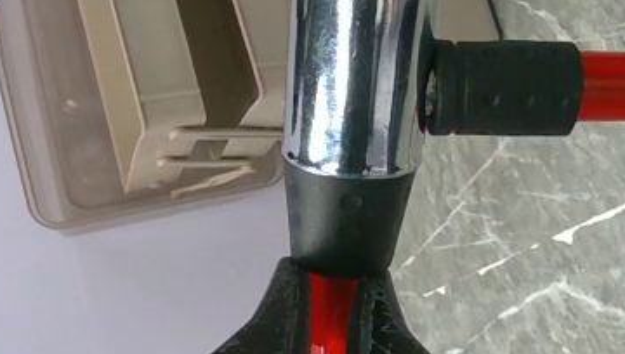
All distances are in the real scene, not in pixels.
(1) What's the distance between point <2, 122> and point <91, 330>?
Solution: Approximately 21.2 centimetres.
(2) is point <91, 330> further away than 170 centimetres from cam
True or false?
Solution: false
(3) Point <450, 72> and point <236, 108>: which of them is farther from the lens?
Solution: Point <236, 108>, I'd say.
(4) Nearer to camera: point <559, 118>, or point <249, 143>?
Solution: Point <559, 118> is nearer.
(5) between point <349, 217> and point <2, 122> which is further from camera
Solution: It would be point <2, 122>.
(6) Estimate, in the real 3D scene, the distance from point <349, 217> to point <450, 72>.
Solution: I'd say 3.0 centimetres.
